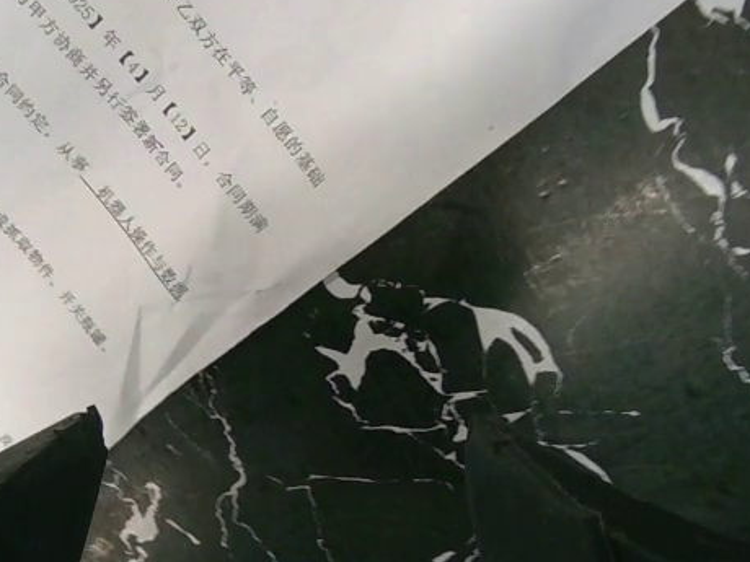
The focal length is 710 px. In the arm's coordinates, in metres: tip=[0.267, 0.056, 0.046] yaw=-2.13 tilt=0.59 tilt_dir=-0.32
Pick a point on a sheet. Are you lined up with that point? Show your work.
Sheet: pixel (5, 166)
Going straight down, the gripper lands at: (305, 376)
Error right in the picture ≈ -0.074 m
Error up in the picture ≈ 0.052 m
Picture right, in the arm's axes = (cos(yaw), sin(yaw)) = (cos(-2.13), sin(-2.13)) = (-0.531, -0.848)
Picture up, in the arm's axes = (-sin(yaw), cos(yaw)) = (0.848, -0.531)
Move = error right × picture right + error up × picture up = -0.074 × (-0.531, -0.848) + 0.052 × (0.848, -0.531) = (0.083, 0.035) m
Goal = tip + move = (0.267, 0.056) + (0.083, 0.035) = (0.350, 0.091) m
Distance to move = √(0.083² + 0.035²) = 0.090 m
Lined up (within 0.02 m)? 0.090 ≥ 0.02, so no
